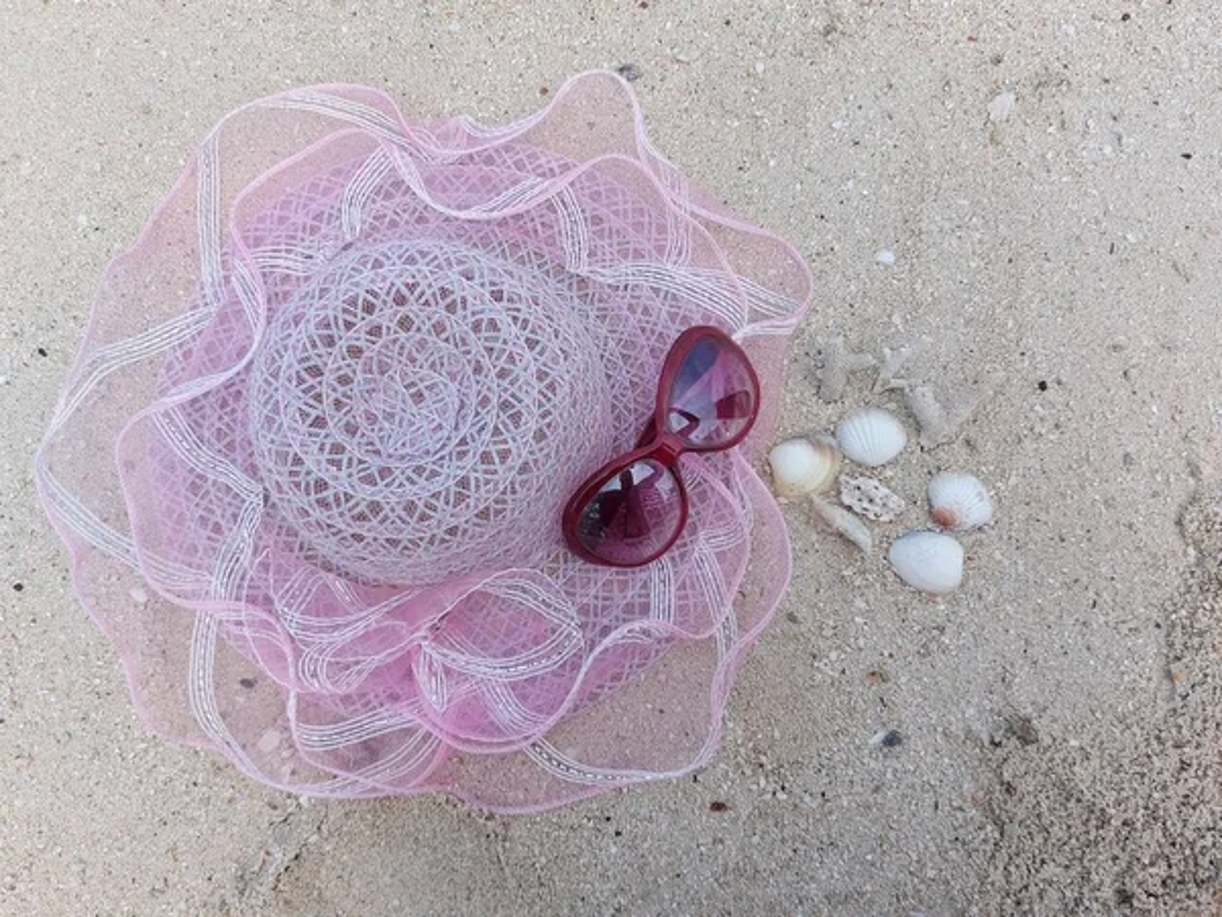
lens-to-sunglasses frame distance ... 81.8 centimetres
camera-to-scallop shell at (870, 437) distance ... 96.3 centimetres
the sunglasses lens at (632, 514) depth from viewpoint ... 85.2 centimetres
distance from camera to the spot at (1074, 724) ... 94.6 centimetres
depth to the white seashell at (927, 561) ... 94.7 centimetres
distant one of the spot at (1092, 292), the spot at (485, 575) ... the spot at (1092, 292)
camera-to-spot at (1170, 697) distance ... 94.7 centimetres
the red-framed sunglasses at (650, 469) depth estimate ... 83.8 centimetres
